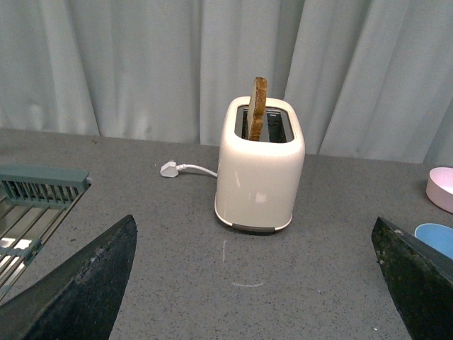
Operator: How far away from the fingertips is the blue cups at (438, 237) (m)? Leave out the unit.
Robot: 0.424
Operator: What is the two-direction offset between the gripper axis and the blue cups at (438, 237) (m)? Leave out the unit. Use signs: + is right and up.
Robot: 0.294, -0.208
